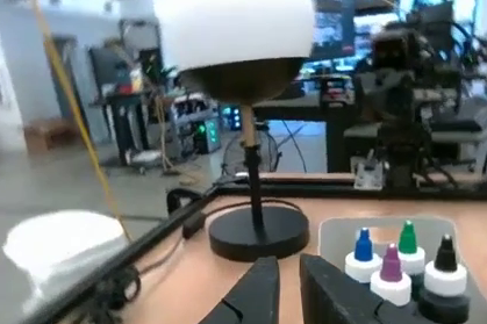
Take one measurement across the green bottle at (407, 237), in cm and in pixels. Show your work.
True size ≈ 2.6 cm
Edge pixels: (407, 221), (407, 253)
Size in pixels = 253 - 221 = 32 px
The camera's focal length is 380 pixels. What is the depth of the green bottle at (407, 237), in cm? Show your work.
Distance from the camera = focal length × true size / size in pixels = 380 × 2.6 / 32 = 30.9 cm
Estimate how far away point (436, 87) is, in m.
0.464
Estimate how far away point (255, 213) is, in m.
0.563
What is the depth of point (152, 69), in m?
3.998
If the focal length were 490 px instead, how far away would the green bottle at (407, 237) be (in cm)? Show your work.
Distance from the camera = focal length × true size / size in pixels = 490 × 2.6 / 32 = 39.8 cm
